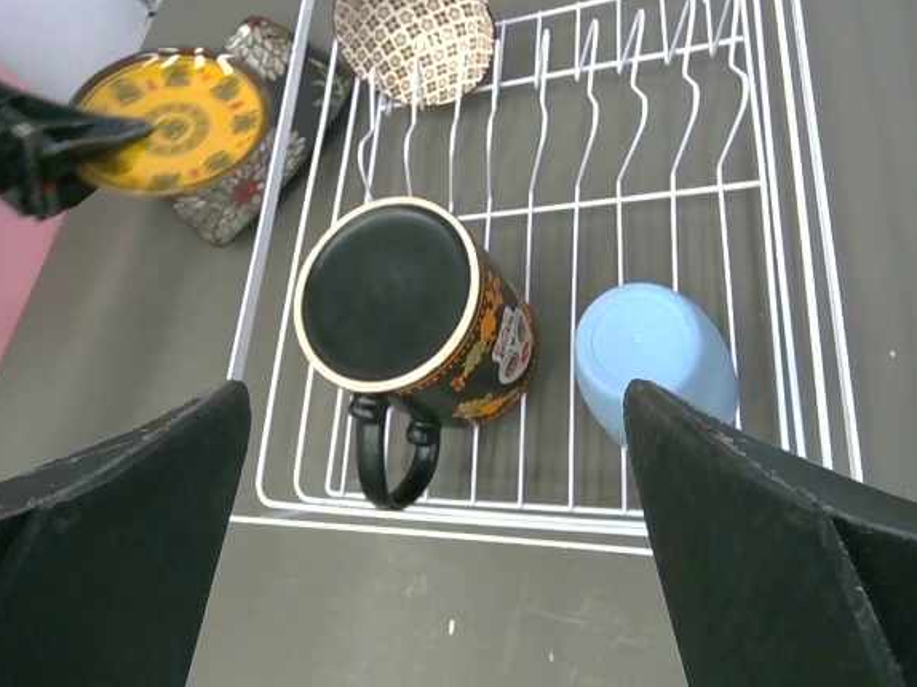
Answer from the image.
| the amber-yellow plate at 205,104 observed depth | 48.5 centimetres |
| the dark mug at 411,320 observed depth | 29.8 centimetres |
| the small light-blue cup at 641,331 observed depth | 25.8 centimetres |
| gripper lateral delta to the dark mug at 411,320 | 1.5 centimetres left |
